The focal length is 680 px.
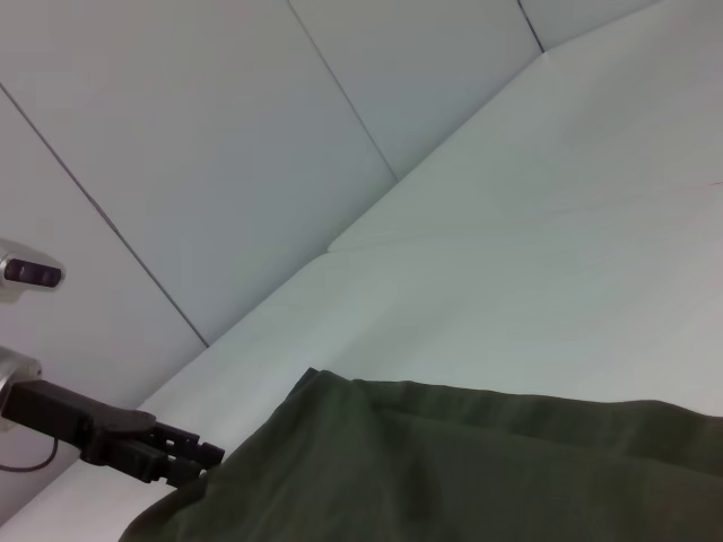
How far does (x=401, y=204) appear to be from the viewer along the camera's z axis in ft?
3.065

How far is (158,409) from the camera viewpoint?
77.7 centimetres

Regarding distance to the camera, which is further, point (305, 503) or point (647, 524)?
point (305, 503)

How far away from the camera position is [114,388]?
0.840 m

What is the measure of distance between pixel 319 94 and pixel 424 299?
0.496m

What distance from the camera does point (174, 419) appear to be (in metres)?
0.713

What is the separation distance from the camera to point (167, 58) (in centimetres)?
87.8

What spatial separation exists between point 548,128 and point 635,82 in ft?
0.349

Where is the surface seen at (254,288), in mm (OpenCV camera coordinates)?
(-154, 19, 934)

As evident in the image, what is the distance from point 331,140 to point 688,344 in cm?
72.2

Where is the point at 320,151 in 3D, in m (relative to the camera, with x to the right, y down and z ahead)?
(-0.069, -0.178, 0.989)

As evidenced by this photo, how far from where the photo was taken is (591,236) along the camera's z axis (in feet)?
1.706

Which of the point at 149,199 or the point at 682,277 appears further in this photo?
the point at 149,199

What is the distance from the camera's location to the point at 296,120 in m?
0.970

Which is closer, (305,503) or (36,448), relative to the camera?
(305,503)

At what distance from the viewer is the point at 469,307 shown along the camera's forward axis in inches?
21.01

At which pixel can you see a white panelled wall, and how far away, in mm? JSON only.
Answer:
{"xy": [203, 136], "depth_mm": 901}

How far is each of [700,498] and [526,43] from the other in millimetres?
1055
